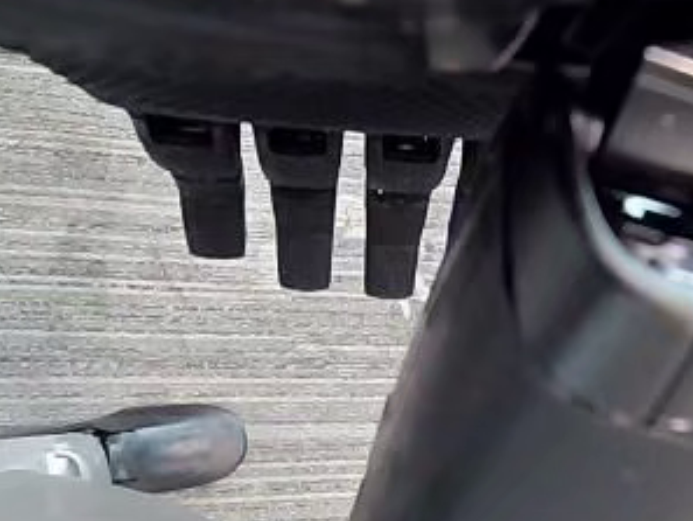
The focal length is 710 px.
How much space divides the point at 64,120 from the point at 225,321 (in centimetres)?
22.5

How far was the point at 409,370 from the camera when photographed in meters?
0.073

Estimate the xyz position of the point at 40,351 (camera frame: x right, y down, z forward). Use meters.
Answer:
(-0.263, 0.080, 0.638)

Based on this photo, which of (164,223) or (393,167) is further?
(164,223)

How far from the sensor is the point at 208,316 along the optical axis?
65.7 centimetres

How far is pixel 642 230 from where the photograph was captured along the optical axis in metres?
0.056

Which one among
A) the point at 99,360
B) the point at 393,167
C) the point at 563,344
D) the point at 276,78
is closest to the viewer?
the point at 563,344

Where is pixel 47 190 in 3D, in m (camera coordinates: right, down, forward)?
(-0.259, -0.059, 0.655)

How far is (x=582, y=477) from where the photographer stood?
59 millimetres

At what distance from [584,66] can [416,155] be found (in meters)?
0.060

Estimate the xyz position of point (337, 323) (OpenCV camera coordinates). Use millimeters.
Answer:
(-8, 60, 670)

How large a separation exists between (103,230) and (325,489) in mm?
308

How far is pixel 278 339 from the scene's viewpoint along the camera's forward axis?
66.1cm

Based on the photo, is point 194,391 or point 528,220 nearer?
point 528,220

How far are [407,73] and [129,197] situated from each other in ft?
2.061

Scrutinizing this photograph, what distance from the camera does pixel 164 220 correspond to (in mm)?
664

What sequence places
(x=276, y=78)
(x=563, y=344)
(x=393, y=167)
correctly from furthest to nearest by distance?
1. (x=393, y=167)
2. (x=276, y=78)
3. (x=563, y=344)

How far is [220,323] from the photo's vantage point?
657 mm

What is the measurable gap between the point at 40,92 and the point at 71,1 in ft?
2.176

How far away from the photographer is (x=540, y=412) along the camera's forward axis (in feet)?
0.186

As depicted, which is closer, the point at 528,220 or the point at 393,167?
the point at 528,220

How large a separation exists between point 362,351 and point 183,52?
2.001 feet

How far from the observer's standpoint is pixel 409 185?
130 mm
